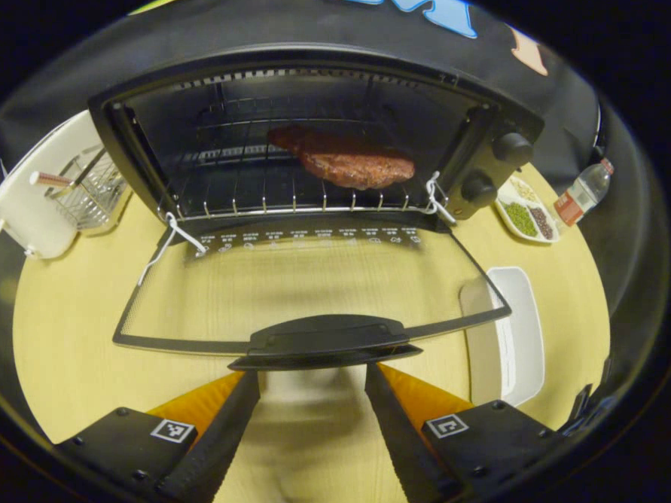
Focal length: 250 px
How far does the camera sit from point (x=431, y=397), in cm? Round it.

9 centimeters

Give an estimate of the distance between point (x=106, y=285) and the steak seen at (x=343, y=160). Measure in cm. Round it.

29 centimeters

Find the distance between the steak seen at (x=343, y=160) and the camera. Measure in cm. Round it.

17 centimeters

If I'm looking through this camera, how far away is point (x=405, y=287), in cm? Round it.

21 centimeters

